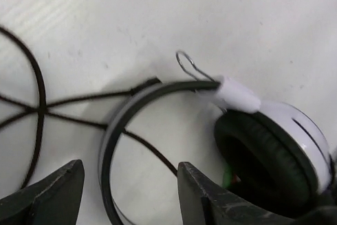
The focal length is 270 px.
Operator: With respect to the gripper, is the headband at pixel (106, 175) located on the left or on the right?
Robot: Going by the photo, left.
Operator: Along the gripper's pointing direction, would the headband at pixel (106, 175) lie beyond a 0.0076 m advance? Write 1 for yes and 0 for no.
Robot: 1
